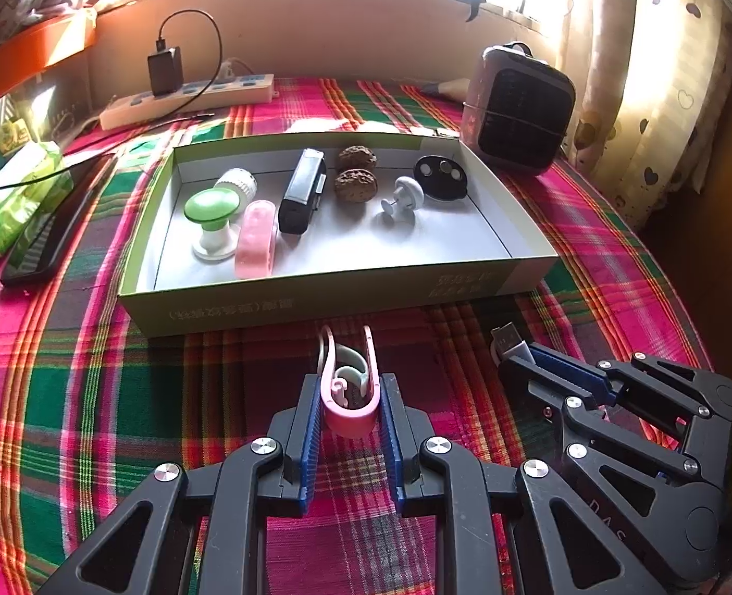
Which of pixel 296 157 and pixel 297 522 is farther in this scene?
pixel 296 157

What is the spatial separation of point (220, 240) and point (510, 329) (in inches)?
6.67

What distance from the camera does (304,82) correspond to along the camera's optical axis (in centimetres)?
42.0

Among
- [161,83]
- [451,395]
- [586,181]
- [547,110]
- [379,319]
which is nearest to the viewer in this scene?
[451,395]

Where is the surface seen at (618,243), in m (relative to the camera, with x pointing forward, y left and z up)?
(0.280, -0.290, 0.062)

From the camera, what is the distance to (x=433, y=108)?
1.373 feet

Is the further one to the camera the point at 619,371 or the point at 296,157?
the point at 296,157

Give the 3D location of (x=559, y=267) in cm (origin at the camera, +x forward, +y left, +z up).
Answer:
(22.6, -15.7, 2.5)

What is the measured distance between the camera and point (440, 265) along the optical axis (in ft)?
0.489

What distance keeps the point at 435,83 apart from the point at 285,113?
13.56 inches

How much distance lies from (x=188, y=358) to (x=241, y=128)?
0.856 feet

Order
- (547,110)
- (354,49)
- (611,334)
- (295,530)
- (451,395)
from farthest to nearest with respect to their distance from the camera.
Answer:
(354,49) > (547,110) > (611,334) > (451,395) > (295,530)

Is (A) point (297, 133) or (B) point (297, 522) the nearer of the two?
(B) point (297, 522)

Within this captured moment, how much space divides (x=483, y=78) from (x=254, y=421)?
0.329 meters

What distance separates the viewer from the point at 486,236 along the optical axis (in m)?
0.227

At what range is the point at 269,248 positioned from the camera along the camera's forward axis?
15.8 cm

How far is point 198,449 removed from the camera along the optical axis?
114 millimetres

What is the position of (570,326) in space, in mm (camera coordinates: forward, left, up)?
(189, -142, -19)

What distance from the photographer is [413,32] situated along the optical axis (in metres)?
0.416

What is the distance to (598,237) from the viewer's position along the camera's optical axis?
274 millimetres

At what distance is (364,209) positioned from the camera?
0.222 meters

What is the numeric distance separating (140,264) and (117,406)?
74mm

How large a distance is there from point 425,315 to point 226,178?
0.150 m
